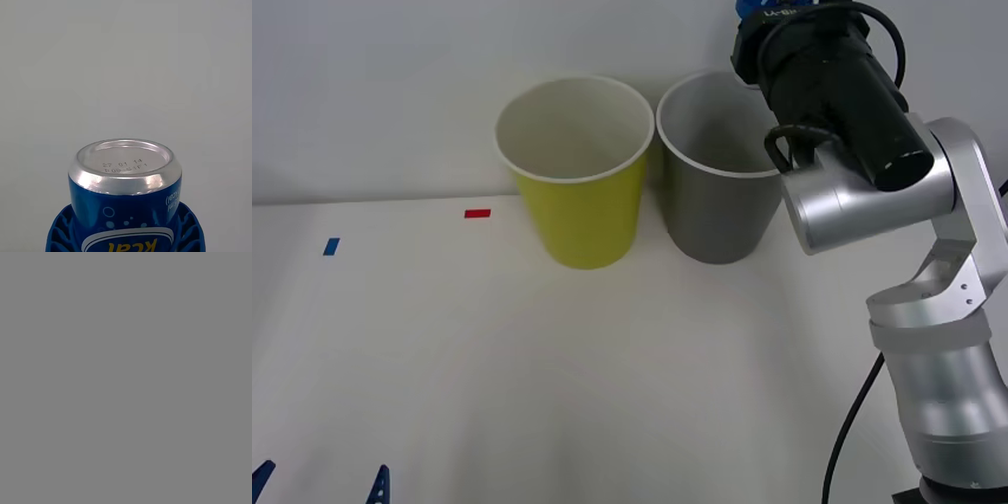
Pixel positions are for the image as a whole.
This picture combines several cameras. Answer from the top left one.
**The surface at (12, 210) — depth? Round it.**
About 24 cm.

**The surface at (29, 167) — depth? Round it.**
About 22 cm.

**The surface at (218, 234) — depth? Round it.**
About 23 cm.

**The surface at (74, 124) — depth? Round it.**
About 21 cm.

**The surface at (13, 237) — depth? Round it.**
About 25 cm.

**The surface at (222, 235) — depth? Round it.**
About 23 cm.

